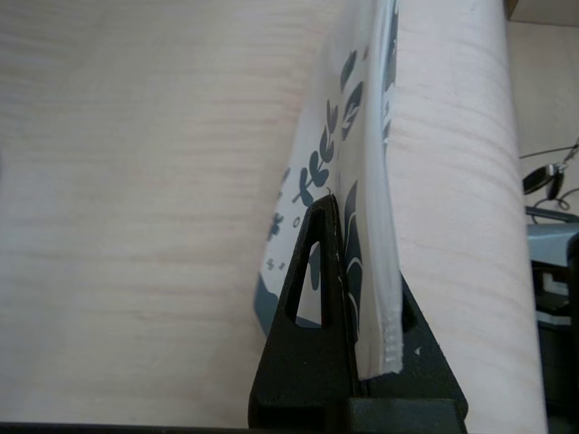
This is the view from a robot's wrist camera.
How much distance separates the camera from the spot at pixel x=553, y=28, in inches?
54.9
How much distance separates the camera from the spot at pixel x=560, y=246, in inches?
27.4
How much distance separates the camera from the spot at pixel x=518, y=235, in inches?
6.9
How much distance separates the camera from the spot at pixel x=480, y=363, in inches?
5.6
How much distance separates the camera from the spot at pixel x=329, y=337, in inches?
3.2
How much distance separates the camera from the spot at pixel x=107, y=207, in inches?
7.3
